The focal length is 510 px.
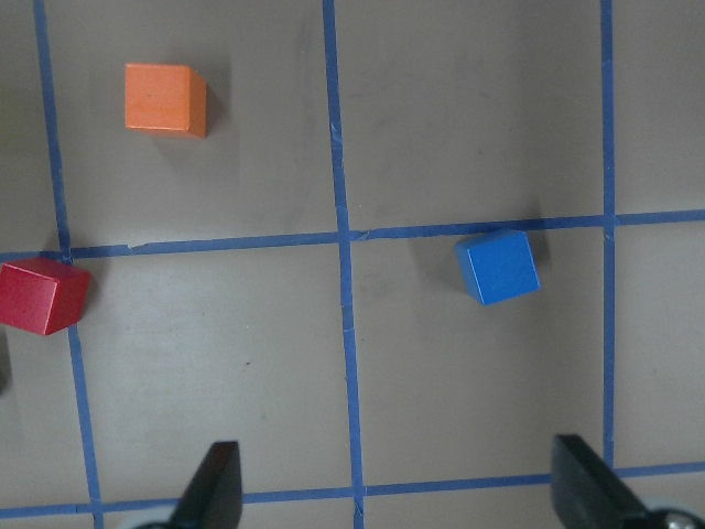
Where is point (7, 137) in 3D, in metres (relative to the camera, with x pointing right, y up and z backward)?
(-0.301, 0.110, -0.441)

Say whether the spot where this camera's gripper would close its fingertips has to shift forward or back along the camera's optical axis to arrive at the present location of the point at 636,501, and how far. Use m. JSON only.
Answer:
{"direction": "back", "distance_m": 0.048}

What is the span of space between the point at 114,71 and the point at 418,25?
0.860 ft

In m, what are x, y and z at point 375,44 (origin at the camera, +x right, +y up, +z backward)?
(0.017, 0.188, -0.437)

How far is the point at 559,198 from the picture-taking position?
45.5 cm

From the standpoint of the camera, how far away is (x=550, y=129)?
44.8 cm

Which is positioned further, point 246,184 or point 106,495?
point 106,495

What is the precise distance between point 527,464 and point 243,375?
0.913ft

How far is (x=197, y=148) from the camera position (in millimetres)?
445

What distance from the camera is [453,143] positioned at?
0.448 m

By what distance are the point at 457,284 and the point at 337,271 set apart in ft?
0.357

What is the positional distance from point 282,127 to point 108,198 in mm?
165

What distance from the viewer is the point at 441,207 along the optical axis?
45.4cm

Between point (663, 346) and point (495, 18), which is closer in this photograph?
point (495, 18)

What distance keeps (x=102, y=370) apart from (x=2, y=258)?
0.133 meters

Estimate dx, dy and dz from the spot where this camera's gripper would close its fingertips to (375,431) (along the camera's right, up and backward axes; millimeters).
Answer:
(7, -97, -316)

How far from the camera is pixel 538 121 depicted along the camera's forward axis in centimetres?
44.7

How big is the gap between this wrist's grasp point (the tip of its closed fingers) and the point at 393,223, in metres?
0.310

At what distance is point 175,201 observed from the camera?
1.476 feet

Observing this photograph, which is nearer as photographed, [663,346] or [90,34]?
[90,34]

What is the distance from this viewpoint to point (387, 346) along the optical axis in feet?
1.534

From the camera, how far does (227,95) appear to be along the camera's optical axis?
1.444 ft

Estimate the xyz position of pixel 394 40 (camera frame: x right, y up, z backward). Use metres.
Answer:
(0.034, 0.191, -0.437)

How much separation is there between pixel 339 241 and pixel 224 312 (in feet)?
0.400

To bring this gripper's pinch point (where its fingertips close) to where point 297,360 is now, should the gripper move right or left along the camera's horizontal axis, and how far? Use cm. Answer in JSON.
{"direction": "left", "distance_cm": 6.4}
